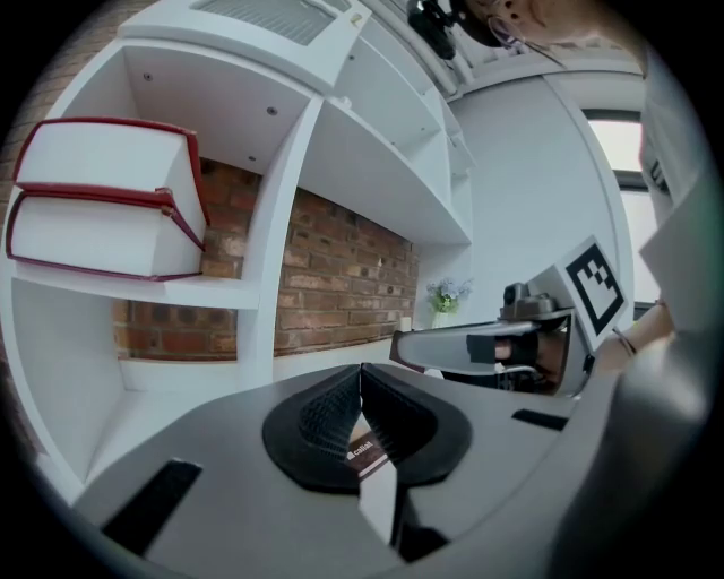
does pixel x=373, y=233 sit further than 29 centimetres away from the lens
Answer yes or no. yes
For this image, determine the depth of pixel x=341, y=286. about 56.4 centimetres
Determine the distance from pixel x=483, y=176 to pixel x=457, y=188. about 13.8 centimetres
